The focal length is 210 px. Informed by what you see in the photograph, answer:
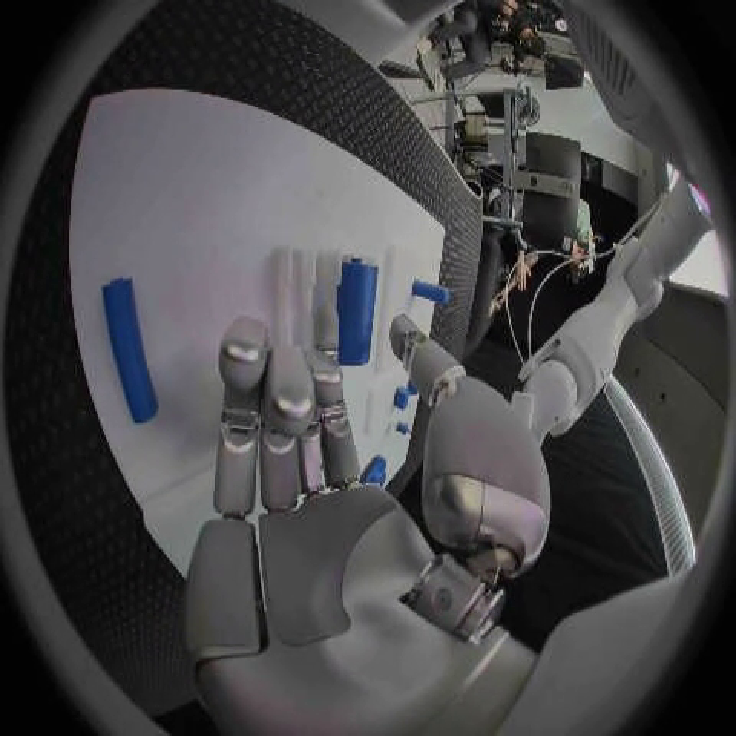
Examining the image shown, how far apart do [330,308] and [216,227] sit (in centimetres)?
9.1

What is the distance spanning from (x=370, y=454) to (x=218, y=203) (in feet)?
0.90

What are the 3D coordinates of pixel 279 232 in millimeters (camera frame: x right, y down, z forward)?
(-49, -64, 107)

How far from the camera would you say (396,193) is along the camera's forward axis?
0.584 ft

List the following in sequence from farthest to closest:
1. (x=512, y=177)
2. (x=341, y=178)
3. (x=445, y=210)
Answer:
(x=512, y=177)
(x=445, y=210)
(x=341, y=178)

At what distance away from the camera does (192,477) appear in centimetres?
9.6

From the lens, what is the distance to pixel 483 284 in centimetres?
117.1

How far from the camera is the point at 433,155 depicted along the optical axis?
0.716 ft

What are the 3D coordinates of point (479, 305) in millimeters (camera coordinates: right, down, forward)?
(779, -327, 1229)

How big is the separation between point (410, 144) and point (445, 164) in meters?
0.12

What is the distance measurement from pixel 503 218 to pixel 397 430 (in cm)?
110.3

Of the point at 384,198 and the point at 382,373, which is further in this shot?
the point at 382,373

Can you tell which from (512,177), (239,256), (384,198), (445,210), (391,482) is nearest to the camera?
(239,256)

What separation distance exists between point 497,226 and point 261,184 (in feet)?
4.14

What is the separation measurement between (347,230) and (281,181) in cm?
6.0

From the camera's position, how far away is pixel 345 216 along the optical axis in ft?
0.46

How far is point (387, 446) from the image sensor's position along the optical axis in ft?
1.05

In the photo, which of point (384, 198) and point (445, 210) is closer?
point (384, 198)

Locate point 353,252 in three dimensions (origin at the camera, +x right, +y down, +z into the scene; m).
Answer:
(-0.008, -0.074, 0.155)

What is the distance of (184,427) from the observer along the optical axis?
89 mm

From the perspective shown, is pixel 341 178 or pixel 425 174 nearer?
pixel 341 178

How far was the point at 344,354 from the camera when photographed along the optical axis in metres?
0.15

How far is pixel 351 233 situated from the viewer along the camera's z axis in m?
0.15
